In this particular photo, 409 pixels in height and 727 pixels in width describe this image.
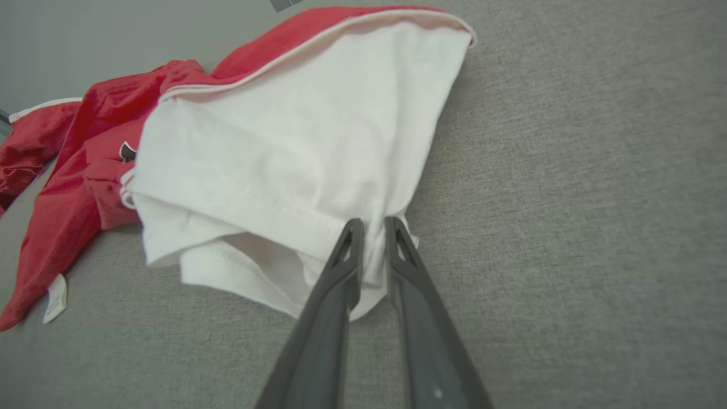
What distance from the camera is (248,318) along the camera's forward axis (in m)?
0.138

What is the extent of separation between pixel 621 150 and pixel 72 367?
1.095 feet

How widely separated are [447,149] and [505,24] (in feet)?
0.317

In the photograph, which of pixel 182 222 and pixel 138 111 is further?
pixel 138 111

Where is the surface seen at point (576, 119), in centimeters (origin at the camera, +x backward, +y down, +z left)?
(-12.0, -3.7, -9.3)

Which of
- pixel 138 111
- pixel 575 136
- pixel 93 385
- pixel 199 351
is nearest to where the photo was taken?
pixel 575 136

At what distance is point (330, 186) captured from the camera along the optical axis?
0.348 ft

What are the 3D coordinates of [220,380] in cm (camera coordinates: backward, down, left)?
(-13.2, 8.5, 6.8)

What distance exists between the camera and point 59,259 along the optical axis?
0.696 feet

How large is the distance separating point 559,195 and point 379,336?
9.1 centimetres

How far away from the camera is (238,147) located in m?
0.115

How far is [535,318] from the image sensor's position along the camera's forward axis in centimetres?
9.6

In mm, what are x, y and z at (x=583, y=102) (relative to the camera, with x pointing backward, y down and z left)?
(-123, -45, -99)

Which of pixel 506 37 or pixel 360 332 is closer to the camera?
pixel 360 332

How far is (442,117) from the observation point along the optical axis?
14.6 cm

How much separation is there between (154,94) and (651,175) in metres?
0.383

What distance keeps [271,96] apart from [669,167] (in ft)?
0.537

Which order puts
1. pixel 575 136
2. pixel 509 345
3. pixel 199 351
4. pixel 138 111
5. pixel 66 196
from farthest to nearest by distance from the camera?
1. pixel 138 111
2. pixel 66 196
3. pixel 199 351
4. pixel 575 136
5. pixel 509 345

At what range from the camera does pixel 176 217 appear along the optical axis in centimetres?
10.7

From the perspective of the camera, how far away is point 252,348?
13.2cm

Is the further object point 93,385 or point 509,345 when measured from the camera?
point 93,385

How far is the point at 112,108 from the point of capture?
28.1 cm

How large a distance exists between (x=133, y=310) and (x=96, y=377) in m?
0.046
